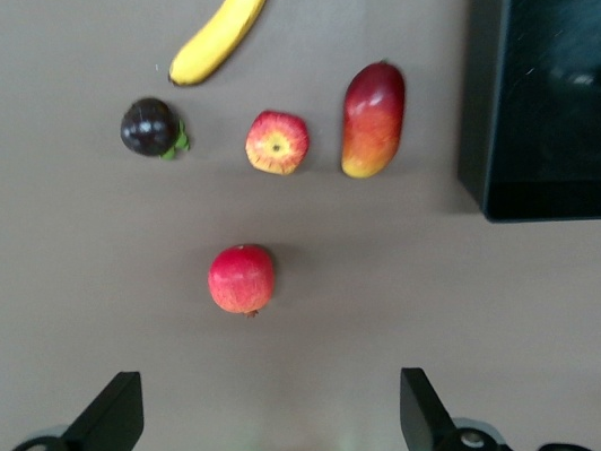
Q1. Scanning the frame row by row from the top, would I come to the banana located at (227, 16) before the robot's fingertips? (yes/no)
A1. Yes

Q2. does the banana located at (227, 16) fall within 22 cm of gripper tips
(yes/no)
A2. No

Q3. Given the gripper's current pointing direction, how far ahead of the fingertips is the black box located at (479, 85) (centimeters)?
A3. Roughly 27 cm

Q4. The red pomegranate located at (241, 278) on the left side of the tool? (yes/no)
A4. Yes

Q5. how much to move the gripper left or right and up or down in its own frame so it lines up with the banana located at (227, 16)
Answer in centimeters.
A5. Left by 6 cm, then up by 23 cm

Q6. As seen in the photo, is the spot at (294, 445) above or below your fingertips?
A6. Below

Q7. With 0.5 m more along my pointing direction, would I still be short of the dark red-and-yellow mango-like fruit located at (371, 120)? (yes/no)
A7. No

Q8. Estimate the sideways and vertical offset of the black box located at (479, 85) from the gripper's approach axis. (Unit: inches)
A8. Right by 7 in, then up by 6 in

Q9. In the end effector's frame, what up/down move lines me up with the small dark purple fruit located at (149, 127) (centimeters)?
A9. Up by 13 cm

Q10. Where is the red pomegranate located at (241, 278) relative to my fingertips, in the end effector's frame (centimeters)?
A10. Left by 6 cm, then down by 4 cm, then forward by 32 cm

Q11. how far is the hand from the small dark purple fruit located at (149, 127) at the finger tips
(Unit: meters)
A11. Roughly 0.35 m

